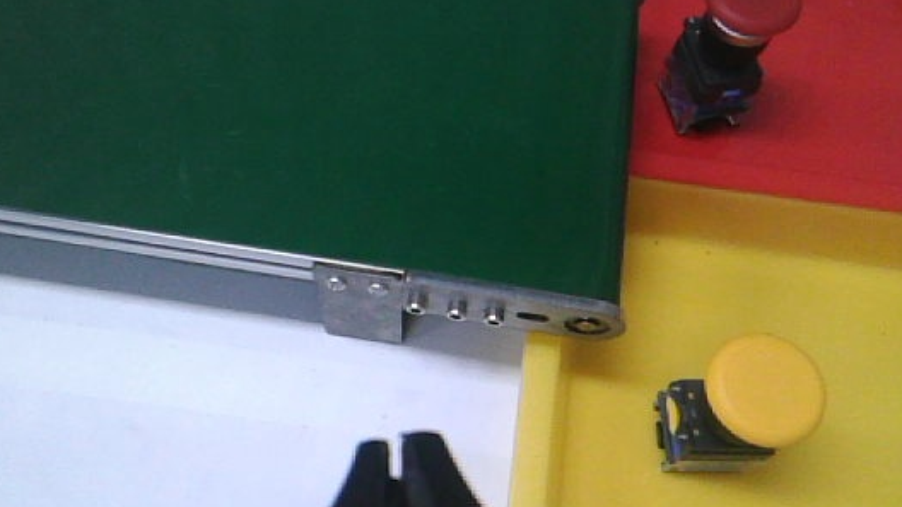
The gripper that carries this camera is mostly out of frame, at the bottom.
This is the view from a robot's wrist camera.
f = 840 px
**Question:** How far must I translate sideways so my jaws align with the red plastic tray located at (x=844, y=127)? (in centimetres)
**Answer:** The arm's lateral step to align the jaws with the red plastic tray located at (x=844, y=127) is 21.1 centimetres right.

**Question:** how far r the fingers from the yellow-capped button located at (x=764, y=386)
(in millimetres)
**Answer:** Measured from the fingertips, the yellow-capped button located at (x=764, y=386) is 197 millimetres away.

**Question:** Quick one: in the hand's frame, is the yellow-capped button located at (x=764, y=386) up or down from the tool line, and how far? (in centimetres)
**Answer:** The up/down move of the end effector in its own frame that lines it up with the yellow-capped button located at (x=764, y=386) is 6.0 centimetres down.

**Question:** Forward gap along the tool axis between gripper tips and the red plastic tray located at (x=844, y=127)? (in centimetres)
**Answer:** Projected onto the approach axis, the distance from the fingertips to the red plastic tray located at (x=844, y=127) comes to 30.9 centimetres.

